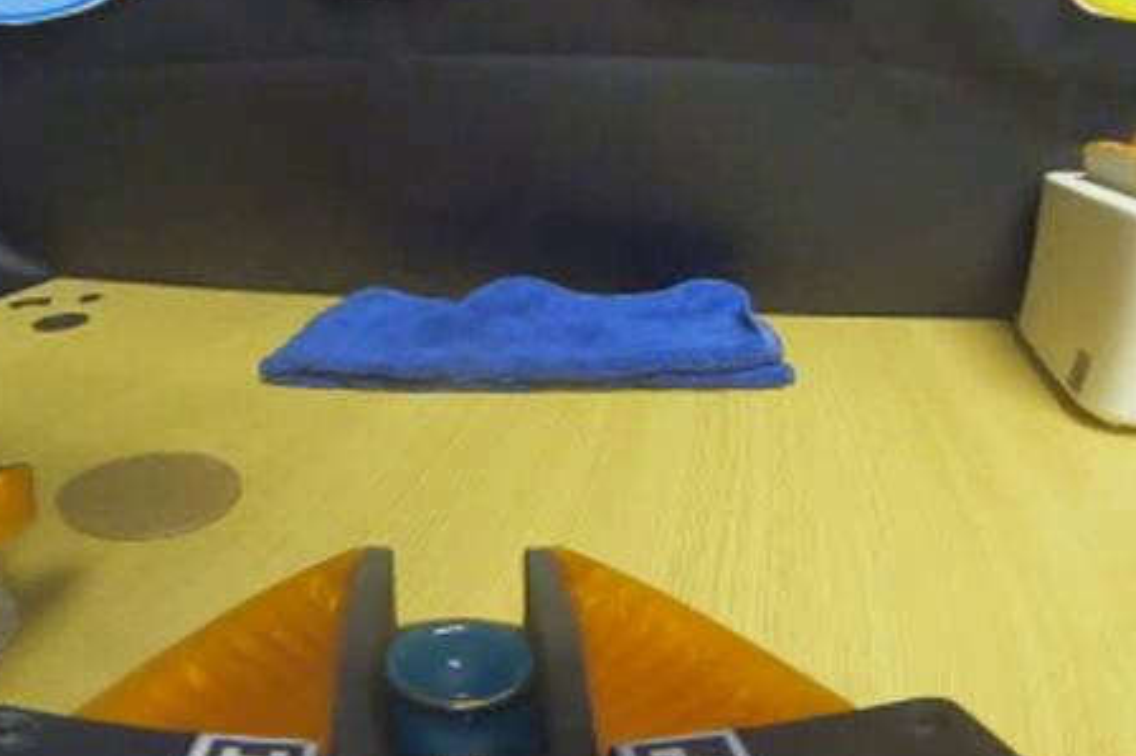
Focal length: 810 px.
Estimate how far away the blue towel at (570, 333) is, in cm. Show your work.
Physical size ≈ 35.0 cm
Edge pixels: (297, 333), (772, 333)
Size in the image = 772 - 297 = 475 px
Depth = focal length · physical size / size in the image = 810 · 35.0 / 475 = 59.7 cm
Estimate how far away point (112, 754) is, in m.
0.065
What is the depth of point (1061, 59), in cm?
45.1
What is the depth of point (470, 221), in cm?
64.7
